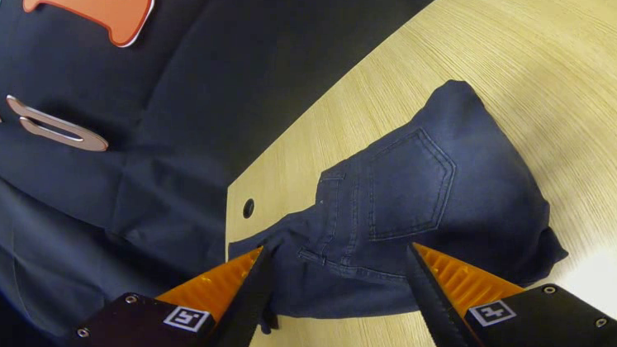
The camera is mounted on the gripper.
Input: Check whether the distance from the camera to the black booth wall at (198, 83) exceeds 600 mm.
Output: no
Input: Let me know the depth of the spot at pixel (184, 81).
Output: 41.2 cm
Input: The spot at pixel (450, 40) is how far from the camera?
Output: 31.4 cm
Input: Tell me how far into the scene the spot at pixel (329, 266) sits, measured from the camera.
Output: 31.9 cm
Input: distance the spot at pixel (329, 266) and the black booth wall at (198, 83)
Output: 40.1 cm
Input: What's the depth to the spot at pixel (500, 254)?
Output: 15.8 cm
